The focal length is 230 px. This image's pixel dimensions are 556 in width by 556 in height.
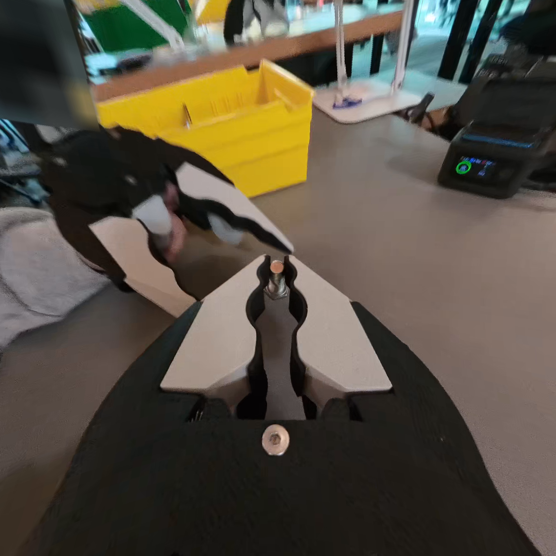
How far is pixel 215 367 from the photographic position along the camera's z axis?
7.0 centimetres

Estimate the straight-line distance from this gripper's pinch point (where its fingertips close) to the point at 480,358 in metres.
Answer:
0.156

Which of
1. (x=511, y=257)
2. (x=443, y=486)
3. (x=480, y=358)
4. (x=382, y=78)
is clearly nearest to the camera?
(x=443, y=486)

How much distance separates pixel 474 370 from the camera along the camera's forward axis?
15.7 cm

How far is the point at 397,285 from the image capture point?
0.678 ft

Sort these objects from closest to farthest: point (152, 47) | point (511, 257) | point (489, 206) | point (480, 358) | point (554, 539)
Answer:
point (554, 539) → point (480, 358) → point (511, 257) → point (489, 206) → point (152, 47)

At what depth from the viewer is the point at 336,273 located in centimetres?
22.5

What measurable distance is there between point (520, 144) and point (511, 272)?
126 millimetres

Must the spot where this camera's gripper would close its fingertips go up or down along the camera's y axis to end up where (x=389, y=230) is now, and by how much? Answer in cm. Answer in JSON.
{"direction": "up", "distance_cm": 3.7}

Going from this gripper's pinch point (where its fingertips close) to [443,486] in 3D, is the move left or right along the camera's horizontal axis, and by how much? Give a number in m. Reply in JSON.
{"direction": "right", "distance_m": 0.031}

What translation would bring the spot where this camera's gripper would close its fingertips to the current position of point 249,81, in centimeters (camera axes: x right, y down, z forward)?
(-4.6, -30.6, 22.6)

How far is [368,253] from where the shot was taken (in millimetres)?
234

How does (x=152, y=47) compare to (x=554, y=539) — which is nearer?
(x=554, y=539)

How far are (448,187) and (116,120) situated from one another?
485 millimetres

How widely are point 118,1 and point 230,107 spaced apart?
0.683m

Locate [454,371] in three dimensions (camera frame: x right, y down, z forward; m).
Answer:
(0.120, 0.063, 0.159)

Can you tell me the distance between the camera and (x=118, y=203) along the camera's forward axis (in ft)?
0.498

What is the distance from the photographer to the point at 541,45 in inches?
55.83

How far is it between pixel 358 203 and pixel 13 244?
347 millimetres

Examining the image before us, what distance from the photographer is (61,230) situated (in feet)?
0.447

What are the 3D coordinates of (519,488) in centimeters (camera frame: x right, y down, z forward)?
(12.5, 10.9, 12.0)

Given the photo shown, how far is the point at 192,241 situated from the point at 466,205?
315 mm

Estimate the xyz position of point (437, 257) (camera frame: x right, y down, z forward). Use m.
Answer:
(0.150, -0.019, 0.218)

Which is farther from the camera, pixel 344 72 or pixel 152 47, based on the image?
pixel 152 47

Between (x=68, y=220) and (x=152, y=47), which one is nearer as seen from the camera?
(x=68, y=220)

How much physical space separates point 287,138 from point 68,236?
0.775ft

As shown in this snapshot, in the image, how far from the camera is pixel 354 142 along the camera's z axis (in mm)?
384
